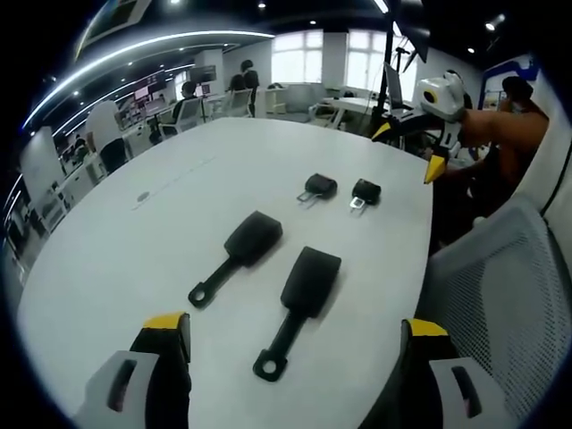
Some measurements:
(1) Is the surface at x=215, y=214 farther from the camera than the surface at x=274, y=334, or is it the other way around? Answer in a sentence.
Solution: The surface at x=215, y=214 is more distant.
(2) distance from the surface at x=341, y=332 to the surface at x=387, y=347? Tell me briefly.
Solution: Just about 5.8 cm.
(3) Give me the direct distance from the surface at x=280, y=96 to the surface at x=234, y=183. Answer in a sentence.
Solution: My estimate is 325.9 cm.
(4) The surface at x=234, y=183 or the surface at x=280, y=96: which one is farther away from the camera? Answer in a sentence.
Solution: The surface at x=280, y=96 is the farther one.
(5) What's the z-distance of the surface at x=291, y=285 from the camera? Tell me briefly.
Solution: About 19.5 cm from the camera.
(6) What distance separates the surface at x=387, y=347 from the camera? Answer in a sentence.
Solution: I'd estimate 15.9 cm.
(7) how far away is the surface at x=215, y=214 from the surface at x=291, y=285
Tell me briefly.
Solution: Close to 19.1 cm.
